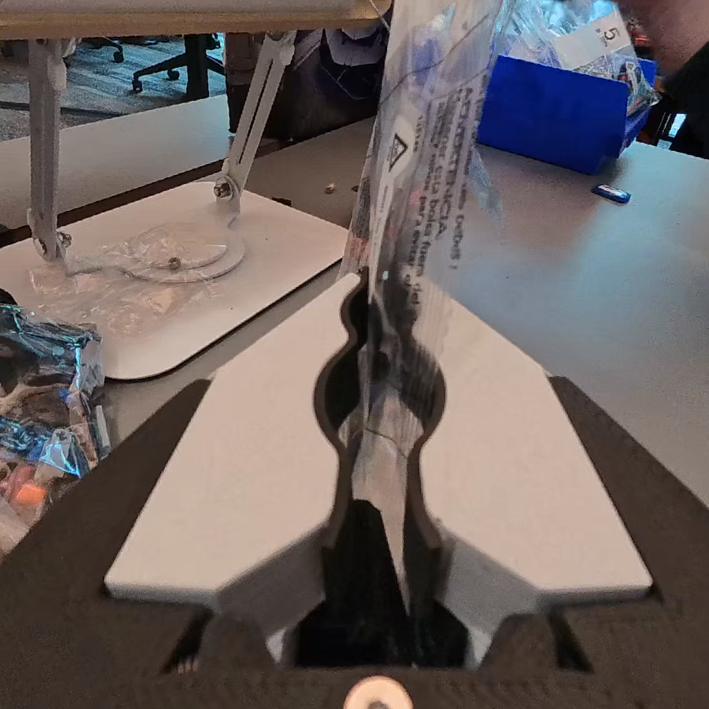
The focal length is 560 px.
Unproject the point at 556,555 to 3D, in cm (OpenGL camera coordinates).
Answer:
(2.4, -2.4, -6.7)

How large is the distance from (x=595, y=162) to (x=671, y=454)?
0.436m

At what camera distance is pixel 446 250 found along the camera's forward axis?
0.091 metres

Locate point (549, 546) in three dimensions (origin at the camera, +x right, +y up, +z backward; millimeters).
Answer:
(24, -23, -68)

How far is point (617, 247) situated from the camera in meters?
0.473

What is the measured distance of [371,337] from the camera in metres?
0.117

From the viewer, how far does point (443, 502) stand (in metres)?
0.074

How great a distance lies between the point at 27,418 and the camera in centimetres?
23.7

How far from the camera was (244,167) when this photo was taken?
41.3cm

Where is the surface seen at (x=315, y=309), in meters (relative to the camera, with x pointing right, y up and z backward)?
(-0.008, 0.010, -0.114)

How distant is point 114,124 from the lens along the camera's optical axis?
587 millimetres

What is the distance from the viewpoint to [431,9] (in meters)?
0.093

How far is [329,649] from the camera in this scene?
19.3 cm
